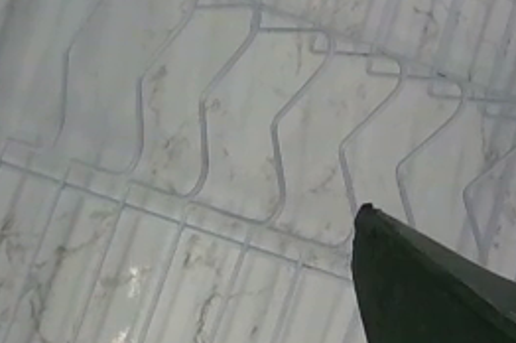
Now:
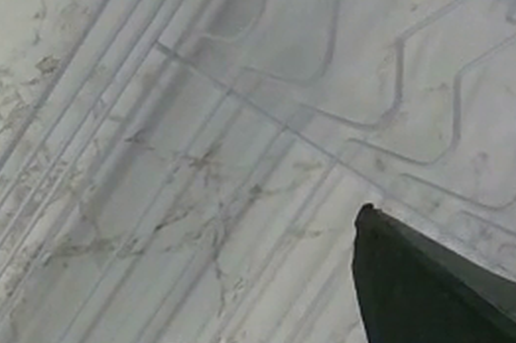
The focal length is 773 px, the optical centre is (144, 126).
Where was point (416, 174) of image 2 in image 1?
[211, 195]
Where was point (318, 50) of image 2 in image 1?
[86, 98]
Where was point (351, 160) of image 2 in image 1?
[142, 198]
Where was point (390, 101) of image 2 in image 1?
[169, 130]
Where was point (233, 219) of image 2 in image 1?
[45, 286]
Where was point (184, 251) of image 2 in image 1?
[4, 330]
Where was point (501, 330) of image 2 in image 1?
on the gripper
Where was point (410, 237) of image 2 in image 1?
on the gripper
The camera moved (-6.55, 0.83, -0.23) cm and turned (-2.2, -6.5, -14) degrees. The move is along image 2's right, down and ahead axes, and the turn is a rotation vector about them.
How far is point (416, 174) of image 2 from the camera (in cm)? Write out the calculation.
Same point in image 1: (211, 195)
Lens distortion: small
Without the rotation = (211, 195) rotated by (2.2, 6.5, 14) degrees = (284, 191)
Parallax in x = 284 − 416 = -132 px
Pixels from centre = 284 − 144 = 140 px
Depth = (focal length × move right − pixels from centre × move ahead) / parallax = (773 × (-6.55) − 140 × (-0.23)) / (-132) = (-5063.15 − (-32.2)) / (-132) = -5030.95 / (-132) = 38.1 cm
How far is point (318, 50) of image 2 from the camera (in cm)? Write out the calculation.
Same point in image 1: (86, 98)
Lens distortion: small
Without the rotation = (86, 98) rotated by (2.2, 6.5, 14) degrees = (185, 66)
Parallax in x = 185 − 318 = -133 px
Pixels from centre = 185 − 144 = 41 px
Depth = (focal length × move right − pixels from centre × move ahead) / parallax = (773 × (-6.55) − 41 × (-0.23)) / (-133) = (-5063.15 − (-9.43)) / (-133) = -5053.72 / (-133) = 38.0 cm
